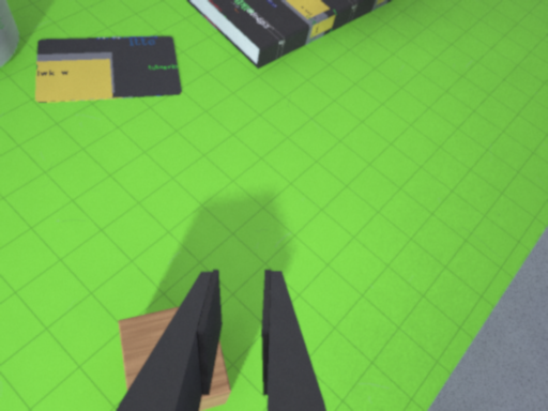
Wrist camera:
Need depth of the card seen at column 106, row 69 from the camera. (Unit: millimetres)
293mm
Between the point at column 489, row 41 and the point at column 140, row 344, which is at greater depth?
the point at column 489, row 41
Let me know the depth of the point at column 508, row 41. (Unit: millimetres)
373mm
Tell me the distance between the point at column 9, row 152 and the point at column 140, row 344. (Unit: millimetres)
146mm
What depth does the camera see the point at column 9, row 152 at? (Unit: millimetres)
253mm
From this vantage point, how far off is the point at column 396, row 239? (Unit: millimetres)
263mm
410mm — is the point at column 183, row 145 closer than that to the camera? Yes or no?
yes
